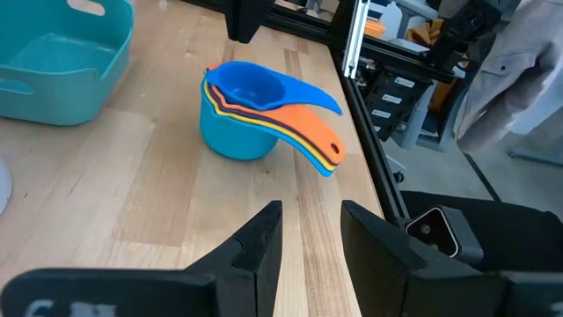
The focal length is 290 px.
<question>Relative to where the hand is now, is the blue measuring cup located at (257, 87) left or right?</question>
<answer>Left</answer>
<question>Would moving the gripper 30 centimetres in its pointing direction leave it still before the blue measuring cup located at (257, 87)? True or false?</question>
<answer>False</answer>
<question>In the image seen by the wrist camera, must the arm shift upward or downward to aim at the blue measuring cup located at (257, 87)?</question>
<answer>Up</answer>
